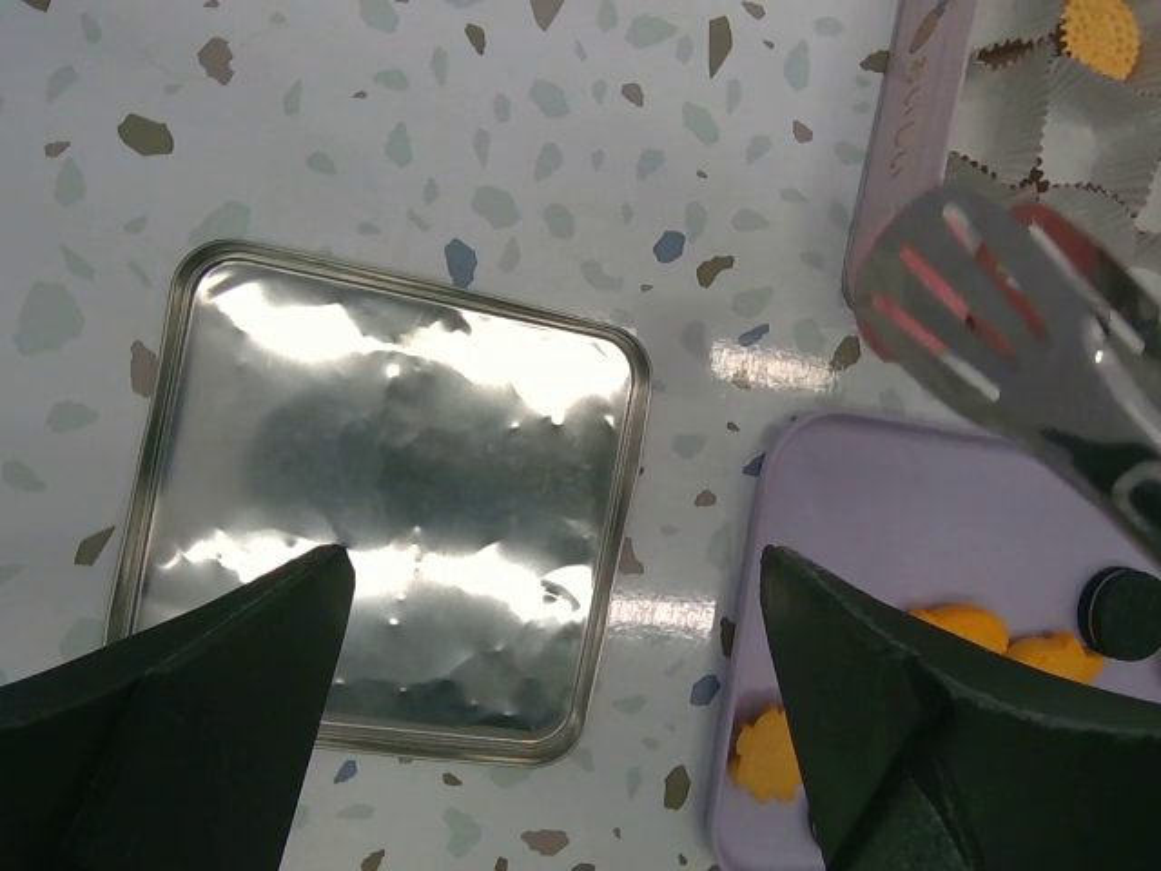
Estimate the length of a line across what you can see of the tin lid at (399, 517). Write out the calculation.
Actual span ≈ 19.0 cm
Edge pixels: (138, 465), (615, 560)
Span in the image = sqrt((615 - 138)^2 + (560 - 465)^2) = 486 px
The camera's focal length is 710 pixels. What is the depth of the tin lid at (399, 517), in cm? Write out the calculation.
Depth = focal length * actual span / span in the image = 710 * 19.0 / 486 = 27.8 cm
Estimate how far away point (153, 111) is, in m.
0.260
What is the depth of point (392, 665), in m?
0.286
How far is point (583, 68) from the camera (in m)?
0.292
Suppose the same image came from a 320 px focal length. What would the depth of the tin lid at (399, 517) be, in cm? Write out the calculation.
Depth = focal length * actual span / span in the image = 320 * 19.0 / 486 = 12.5 cm
